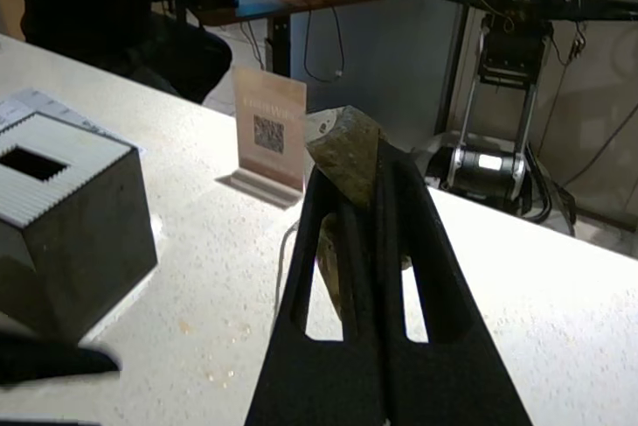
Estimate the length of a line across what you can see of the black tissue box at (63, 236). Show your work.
Actual span ~ 19.5 cm
Edges: (4, 132), (106, 312)
Span in the image = sqrt((106 - 4)**2 + (312 - 132)**2) = 207 px
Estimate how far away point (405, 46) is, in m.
1.83
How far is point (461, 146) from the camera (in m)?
1.54
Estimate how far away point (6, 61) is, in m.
1.01
